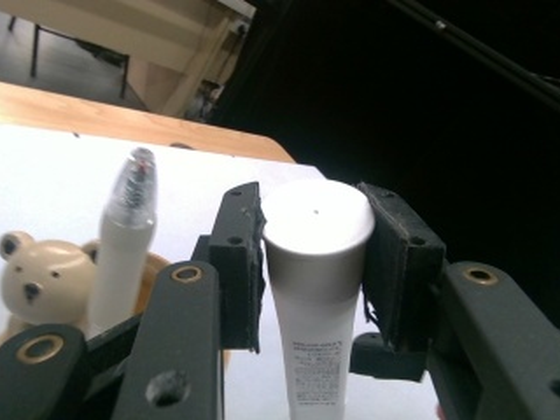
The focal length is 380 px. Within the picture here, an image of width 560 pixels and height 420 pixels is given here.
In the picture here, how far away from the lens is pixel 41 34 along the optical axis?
1898 millimetres

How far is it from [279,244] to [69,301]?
66 mm

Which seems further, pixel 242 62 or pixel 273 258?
pixel 242 62

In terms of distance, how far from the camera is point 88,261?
11.5 centimetres

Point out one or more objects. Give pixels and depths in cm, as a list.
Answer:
- white tube (317,263): 9.2 cm
- tan bear-faced cup (37,284): 10.4 cm

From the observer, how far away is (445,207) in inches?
43.54

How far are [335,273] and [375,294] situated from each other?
1.1 cm

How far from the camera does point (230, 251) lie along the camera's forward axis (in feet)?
0.255

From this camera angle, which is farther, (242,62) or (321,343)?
(242,62)

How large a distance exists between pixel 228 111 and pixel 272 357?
1374 mm

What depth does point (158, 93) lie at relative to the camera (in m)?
1.884

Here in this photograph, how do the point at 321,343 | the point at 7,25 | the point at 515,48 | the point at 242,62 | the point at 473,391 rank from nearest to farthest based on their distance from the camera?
1. the point at 473,391
2. the point at 321,343
3. the point at 515,48
4. the point at 242,62
5. the point at 7,25

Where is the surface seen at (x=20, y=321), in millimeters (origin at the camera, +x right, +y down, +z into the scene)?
(-82, 35, 117)

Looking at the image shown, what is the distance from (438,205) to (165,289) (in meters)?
1.152

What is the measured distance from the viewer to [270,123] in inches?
56.19

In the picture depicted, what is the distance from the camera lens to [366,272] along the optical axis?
0.101 metres

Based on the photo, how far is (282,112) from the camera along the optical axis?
139.4 cm

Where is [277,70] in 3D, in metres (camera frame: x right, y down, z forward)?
(-0.010, -0.515, 1.405)
